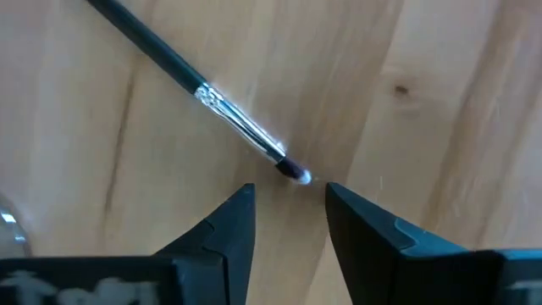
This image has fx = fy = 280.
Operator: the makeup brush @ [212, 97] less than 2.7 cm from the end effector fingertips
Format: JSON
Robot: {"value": false}
